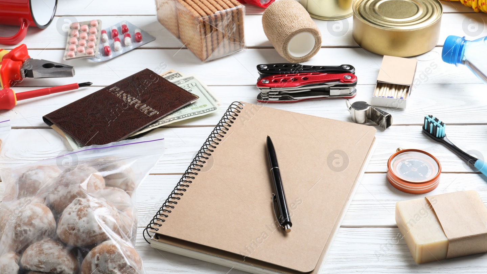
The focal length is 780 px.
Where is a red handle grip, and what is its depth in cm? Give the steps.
Position in the image: (305, 80)
Edge pixels: (258, 82), (356, 76)
Size in the image = √((356 − 258)² + (82 − 76)²) = 98 px
Physical size ≈ 11.0 cm
Depth = focal length × physical size ÷ size in the image = 780 × 11.0 ÷ 98 = 87.6 cm
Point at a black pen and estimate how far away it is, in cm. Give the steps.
Position in the image: (278, 189)
Edge pixels: (268, 136), (286, 232)
Size in the image = √((286 − 268)² + (232 − 136)²) = 98 px
Physical size ≈ 9.3 cm
Depth = focal length × physical size ÷ size in the image = 780 × 9.3 ÷ 98 = 74.0 cm
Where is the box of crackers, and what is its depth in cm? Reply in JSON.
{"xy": [200, 14], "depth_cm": 91.1}
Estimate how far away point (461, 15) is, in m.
1.01
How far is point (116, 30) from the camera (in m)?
0.99
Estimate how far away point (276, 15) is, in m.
0.93
